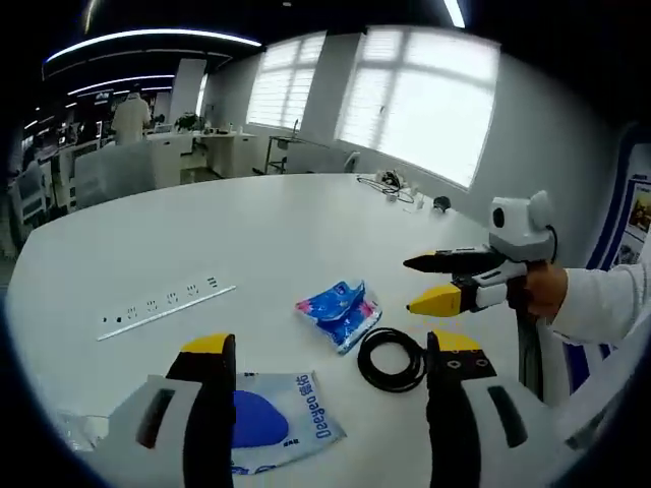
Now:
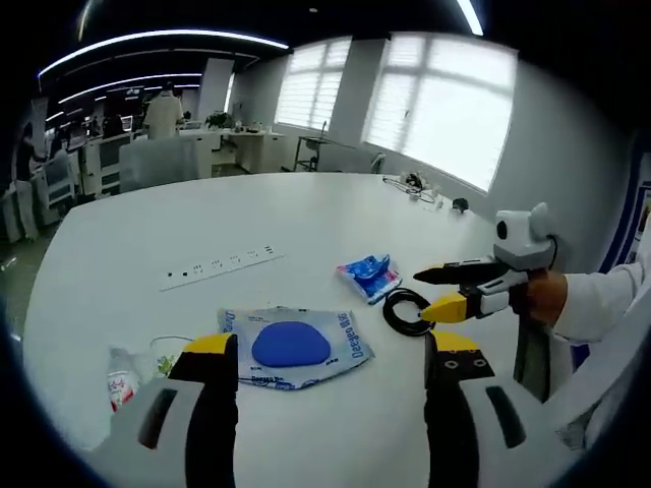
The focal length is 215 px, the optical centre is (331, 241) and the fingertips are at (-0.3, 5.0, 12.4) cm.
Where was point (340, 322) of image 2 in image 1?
[299, 388]
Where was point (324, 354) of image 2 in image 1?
[281, 433]
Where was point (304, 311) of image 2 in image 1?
[251, 376]
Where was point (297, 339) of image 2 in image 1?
[244, 414]
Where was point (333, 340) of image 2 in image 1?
[290, 414]
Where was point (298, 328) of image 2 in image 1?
[244, 400]
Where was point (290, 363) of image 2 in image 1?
[239, 444]
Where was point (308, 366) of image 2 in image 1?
[262, 447]
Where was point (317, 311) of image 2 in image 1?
[269, 374]
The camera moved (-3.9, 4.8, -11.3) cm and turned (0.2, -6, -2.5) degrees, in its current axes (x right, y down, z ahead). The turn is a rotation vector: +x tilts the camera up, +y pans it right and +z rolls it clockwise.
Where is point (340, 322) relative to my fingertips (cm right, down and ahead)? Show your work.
Match in image 1: (299, 388)
Lens distortion: too large to triangulate
Depth ≈ 33.2 cm
Right of the camera ≈ 1.4 cm
Down from the camera ≈ 13.2 cm
Offset = (right, down, depth) - fingertips = (1.4, 13.2, 33.2) - (-0.3, 5.0, 12.4) = (1.7, 8.2, 20.8) cm
Between the fingers? no
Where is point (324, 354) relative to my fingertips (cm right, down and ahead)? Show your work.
Match in image 1: (281, 433)
Lens distortion: too large to triangulate
Depth ≈ 27.6 cm
Right of the camera ≈ -0.9 cm
Down from the camera ≈ 16.0 cm
Offset = (right, down, depth) - fingertips = (-0.9, 16.0, 27.6) - (-0.3, 5.0, 12.4) = (-0.6, 11.0, 15.2) cm
Between the fingers? no
